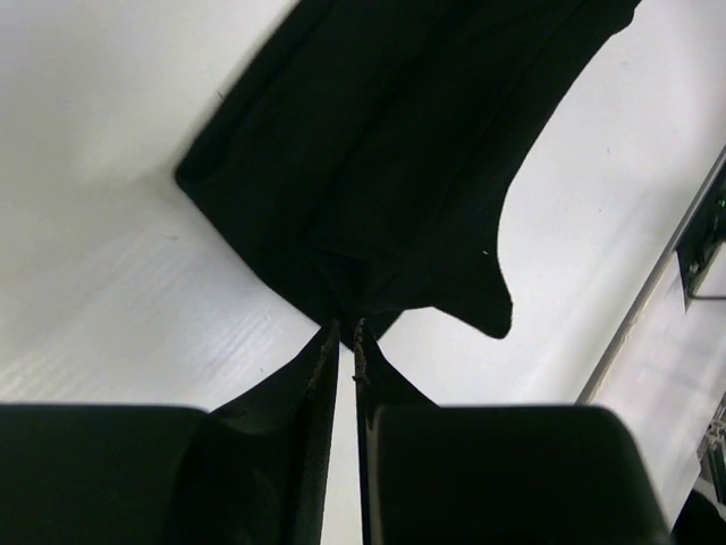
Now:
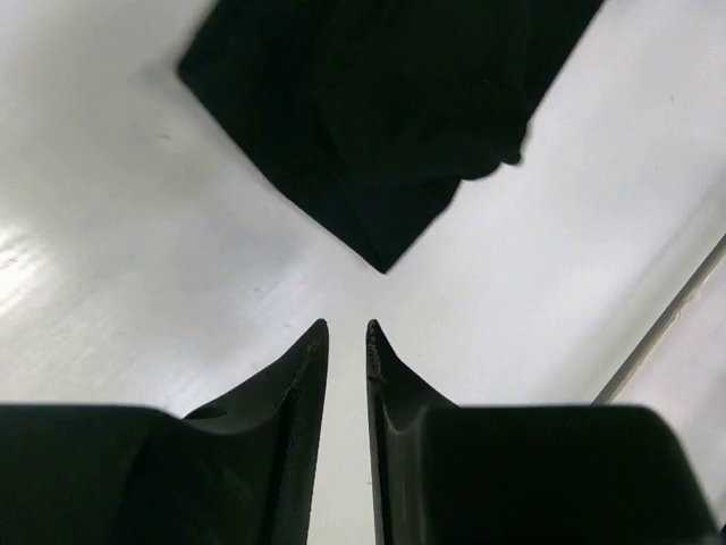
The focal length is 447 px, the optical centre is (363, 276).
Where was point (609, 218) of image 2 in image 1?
[565, 260]
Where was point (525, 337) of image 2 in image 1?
[501, 377]
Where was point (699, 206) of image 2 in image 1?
[636, 239]
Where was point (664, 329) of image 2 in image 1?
[616, 351]
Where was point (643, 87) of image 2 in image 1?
[585, 145]
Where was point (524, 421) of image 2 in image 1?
on the gripper
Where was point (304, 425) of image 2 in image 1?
on the gripper
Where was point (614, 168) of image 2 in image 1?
[566, 216]
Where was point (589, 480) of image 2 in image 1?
on the gripper
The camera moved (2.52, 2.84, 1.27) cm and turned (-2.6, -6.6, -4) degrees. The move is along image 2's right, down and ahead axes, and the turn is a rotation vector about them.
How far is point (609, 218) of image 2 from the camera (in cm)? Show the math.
Same point in image 1: (565, 260)
Lens distortion: small
Corrected for the turn = (565, 260) rotated by (2.6, 6.6, 4) degrees = (633, 255)
Shift in y = 255 - 218 = 37 px
Pixels from centre = 255 - 276 = -21 px
Depth = (focal length * move down - pixels from centre * move ahead) / shift = (447 * 2.84 - (-21) * 1.27) / 37 = (1269.48 - (-26.67)) / 37 = 1296.15 / 37 = 35.0 cm
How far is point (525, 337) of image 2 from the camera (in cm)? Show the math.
Same point in image 1: (501, 377)
Lens distortion: small
Corrected for the turn = (501, 377) rotated by (2.6, 6.6, 4) degrees = (551, 371)
Shift in y = 371 - 337 = 34 px
Pixels from centre = 371 - 276 = 95 px
Depth = (focal length * move down - pixels from centre * move ahead) / shift = (447 * 2.84 - 95 * 1.27) / 34 = (1269.48 - 120.65) / 34 = 1148.83 / 34 = 33.8 cm
